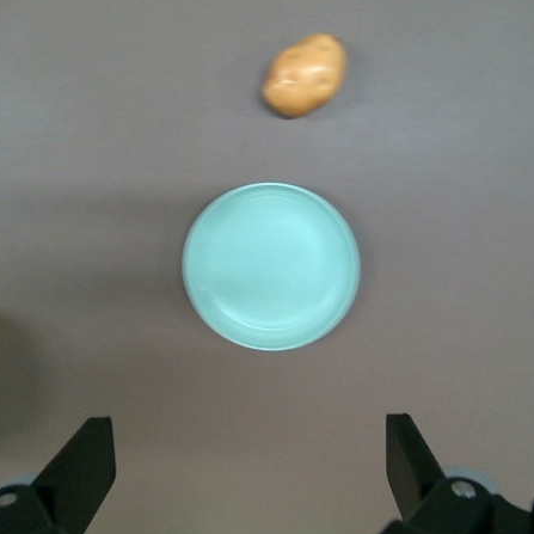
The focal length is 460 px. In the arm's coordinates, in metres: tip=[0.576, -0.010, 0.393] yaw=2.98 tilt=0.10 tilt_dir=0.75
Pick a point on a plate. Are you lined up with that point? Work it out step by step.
Plate: at (272, 265)
Where the gripper would land: (296, 230)
Gap right in the image ≈ -0.029 m
Gap up in the image ≈ -0.041 m
Image right, in the arm's axes = (cos(yaw), sin(yaw)) = (cos(2.98), sin(2.98)) = (-0.987, 0.161)
Image up, in the arm's axes = (-sin(yaw), cos(yaw)) = (-0.161, -0.987)
Move = gap right * image right + gap up * image up = -0.029 * (-0.987, 0.161) + (-0.041) * (-0.161, -0.987) = (0.035, 0.036) m
New position = tip + move = (0.576, -0.010) + (0.035, 0.036) = (0.611, 0.026) m
Distance to move = sqrt(0.035^2 + 0.036^2) = 0.050 m
Lined up (within 0.02 m)? 0.050 >= 0.02, so no
